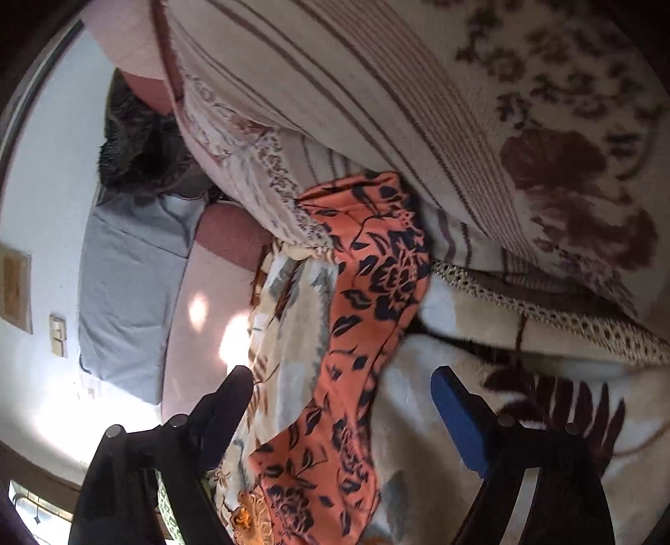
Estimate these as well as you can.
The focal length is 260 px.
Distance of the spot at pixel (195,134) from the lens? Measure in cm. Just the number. 32.9
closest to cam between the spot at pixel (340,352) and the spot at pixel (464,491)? spot at pixel (464,491)
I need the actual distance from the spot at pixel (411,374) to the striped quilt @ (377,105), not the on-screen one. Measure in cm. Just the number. 14.5
